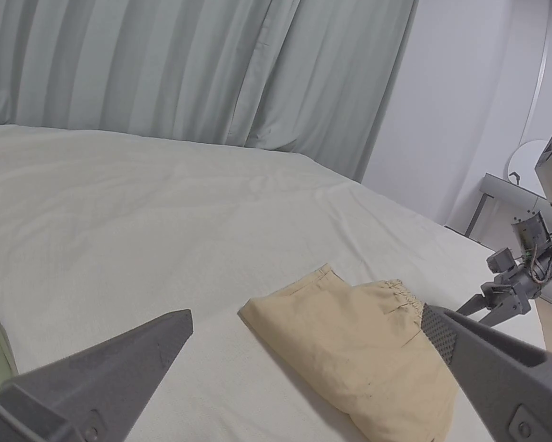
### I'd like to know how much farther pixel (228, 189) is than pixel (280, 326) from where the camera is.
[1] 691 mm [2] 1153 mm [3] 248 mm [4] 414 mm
4

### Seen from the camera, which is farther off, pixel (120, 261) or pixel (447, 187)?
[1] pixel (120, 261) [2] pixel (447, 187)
2

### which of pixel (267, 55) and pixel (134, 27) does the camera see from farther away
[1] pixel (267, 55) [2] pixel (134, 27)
1

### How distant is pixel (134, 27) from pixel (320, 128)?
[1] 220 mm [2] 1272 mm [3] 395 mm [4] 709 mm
2

